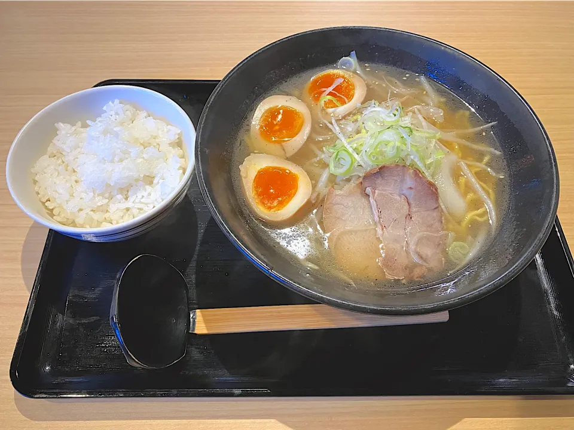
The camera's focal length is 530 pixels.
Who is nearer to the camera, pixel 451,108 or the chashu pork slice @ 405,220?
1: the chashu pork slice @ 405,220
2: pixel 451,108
1

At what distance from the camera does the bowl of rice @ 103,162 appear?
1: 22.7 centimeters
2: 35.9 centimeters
2

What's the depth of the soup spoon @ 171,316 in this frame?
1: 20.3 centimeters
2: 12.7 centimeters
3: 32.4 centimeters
3

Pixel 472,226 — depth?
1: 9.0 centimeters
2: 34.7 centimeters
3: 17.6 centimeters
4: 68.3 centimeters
2

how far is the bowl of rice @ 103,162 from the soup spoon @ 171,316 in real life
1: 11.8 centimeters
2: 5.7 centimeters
1

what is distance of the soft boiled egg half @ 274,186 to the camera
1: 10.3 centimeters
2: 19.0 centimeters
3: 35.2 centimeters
3

